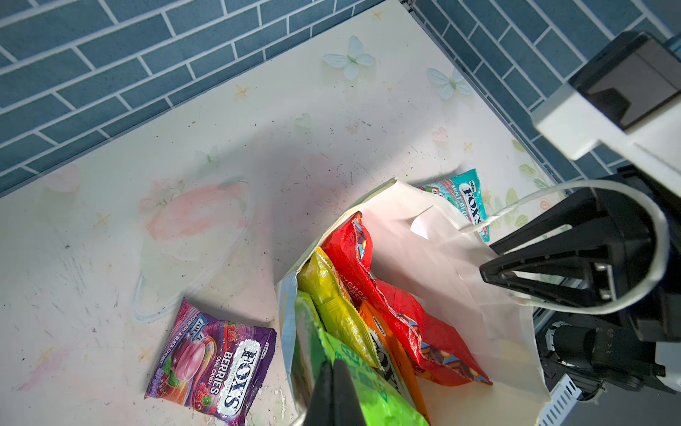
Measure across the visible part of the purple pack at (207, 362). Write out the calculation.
Physical span ≈ 15.3 cm
Edges: (164, 348), (262, 381)
Span in the image = √((262 - 164)² + (381 - 348)²) = 103 px
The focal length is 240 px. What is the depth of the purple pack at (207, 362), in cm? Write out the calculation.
Depth = focal length × physical span / span in the image = 240 × 15.3 / 103 = 35.7 cm
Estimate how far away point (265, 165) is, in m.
0.461
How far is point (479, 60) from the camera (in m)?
0.601
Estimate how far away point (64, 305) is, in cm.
37.1
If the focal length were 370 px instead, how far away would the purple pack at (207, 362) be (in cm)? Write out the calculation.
Depth = focal length × physical span / span in the image = 370 × 15.3 / 103 = 55.0 cm
